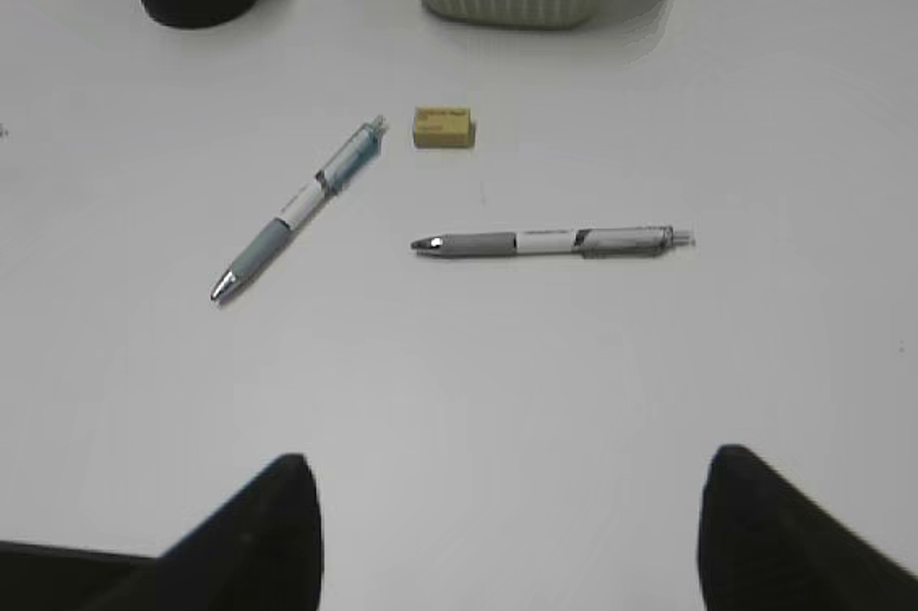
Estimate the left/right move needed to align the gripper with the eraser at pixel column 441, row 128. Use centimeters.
3.4 left
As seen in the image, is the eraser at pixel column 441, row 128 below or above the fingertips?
above
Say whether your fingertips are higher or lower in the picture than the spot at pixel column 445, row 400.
lower
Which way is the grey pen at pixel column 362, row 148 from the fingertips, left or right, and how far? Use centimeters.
7.8 left
